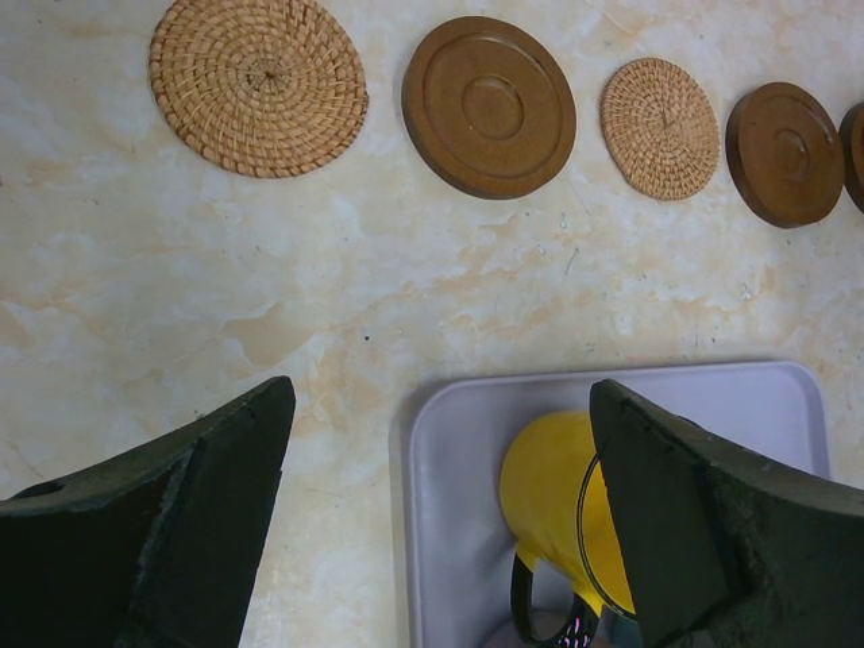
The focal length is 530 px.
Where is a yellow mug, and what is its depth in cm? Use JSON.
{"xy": [554, 486], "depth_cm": 23.9}
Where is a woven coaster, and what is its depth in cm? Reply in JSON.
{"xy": [259, 84], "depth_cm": 27.2}
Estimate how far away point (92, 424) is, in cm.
23.5
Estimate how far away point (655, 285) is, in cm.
34.7
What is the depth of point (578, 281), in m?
0.328
